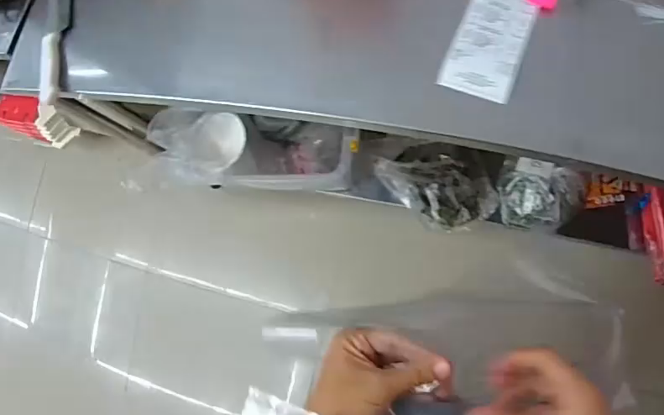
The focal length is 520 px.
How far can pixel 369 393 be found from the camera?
36.4 cm

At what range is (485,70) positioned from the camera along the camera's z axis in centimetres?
54.0

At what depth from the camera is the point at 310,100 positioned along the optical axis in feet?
3.64

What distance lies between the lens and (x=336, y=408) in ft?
1.21

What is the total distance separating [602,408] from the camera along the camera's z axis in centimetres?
30.7

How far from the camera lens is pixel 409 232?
1.25m

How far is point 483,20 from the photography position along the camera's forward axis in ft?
1.86

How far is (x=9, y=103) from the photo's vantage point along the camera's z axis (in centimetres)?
146.5
